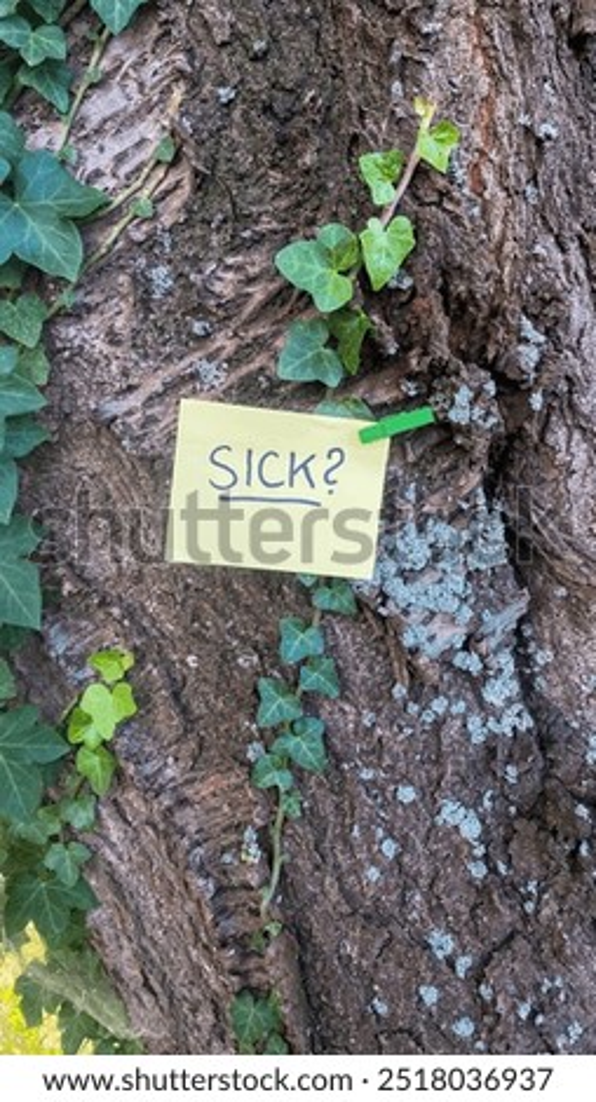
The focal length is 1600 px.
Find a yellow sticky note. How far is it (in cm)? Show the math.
Location: (275, 491)
Endpoints: (174, 474), (378, 507)
Span in the image = sqrt((378 - 174)^2 + (507 - 474)^2) = 207 px
Physical span ≈ 10.1 cm
Depth = focal length * physical span / span in the image = 1600 * 10.1 / 207 = 78.1 cm
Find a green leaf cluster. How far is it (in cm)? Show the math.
Location: (353, 259)
Endpoints: (294, 381), (432, 104)
Span in the image = sqrt((432 - 294)^2 + (381 - 104)^2) = 309 px
Physical span ≈ 14.3 cm
Depth = focal length * physical span / span in the image = 1600 * 14.3 / 309 = 74.0 cm
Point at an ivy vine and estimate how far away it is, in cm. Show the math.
Location: (324, 359)
Endpoints: (247, 1049), (416, 99)
Span in the image = sqrt((416 - 247)^2 + (1049 - 99)^2) = 965 px
Physical span ≈ 45.5 cm
Depth = focal length * physical span / span in the image = 1600 * 45.5 / 965 = 75.4 cm
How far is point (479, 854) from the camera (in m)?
0.82
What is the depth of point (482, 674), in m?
0.81
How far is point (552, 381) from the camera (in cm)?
79.2
